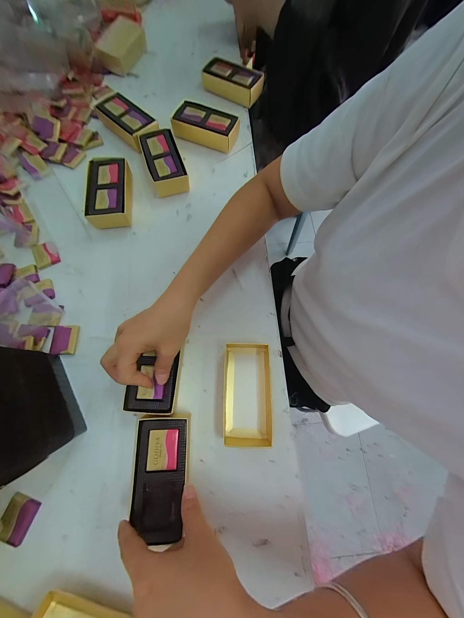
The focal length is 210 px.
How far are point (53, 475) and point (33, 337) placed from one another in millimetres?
171

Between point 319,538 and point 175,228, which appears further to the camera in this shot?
point 319,538

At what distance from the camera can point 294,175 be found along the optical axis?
25.9 centimetres

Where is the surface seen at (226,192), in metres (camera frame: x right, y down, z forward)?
(-0.011, -0.209, 0.384)

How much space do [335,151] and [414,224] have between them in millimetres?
111

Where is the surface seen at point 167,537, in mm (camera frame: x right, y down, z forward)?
(-64, 229, 213)

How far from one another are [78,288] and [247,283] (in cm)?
25.5

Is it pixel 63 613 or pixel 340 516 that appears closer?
pixel 63 613

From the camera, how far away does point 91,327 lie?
303 mm

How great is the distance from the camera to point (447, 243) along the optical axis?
162mm

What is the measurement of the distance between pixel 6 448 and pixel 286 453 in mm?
275

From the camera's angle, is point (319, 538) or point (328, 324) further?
point (319, 538)

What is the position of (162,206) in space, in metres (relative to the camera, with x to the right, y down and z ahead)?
(-0.119, -0.175, 0.365)

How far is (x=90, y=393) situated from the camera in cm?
27.8

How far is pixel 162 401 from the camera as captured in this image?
24.8 centimetres

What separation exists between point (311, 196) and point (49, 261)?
0.385m

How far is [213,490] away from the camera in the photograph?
24.8 centimetres

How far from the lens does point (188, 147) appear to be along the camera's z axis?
16.10 inches

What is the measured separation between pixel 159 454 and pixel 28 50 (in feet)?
2.612

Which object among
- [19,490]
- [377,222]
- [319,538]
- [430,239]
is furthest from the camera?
[319,538]

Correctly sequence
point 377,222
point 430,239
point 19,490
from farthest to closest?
point 19,490 > point 377,222 > point 430,239

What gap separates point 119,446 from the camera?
260 millimetres

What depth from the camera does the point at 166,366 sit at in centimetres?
24.1
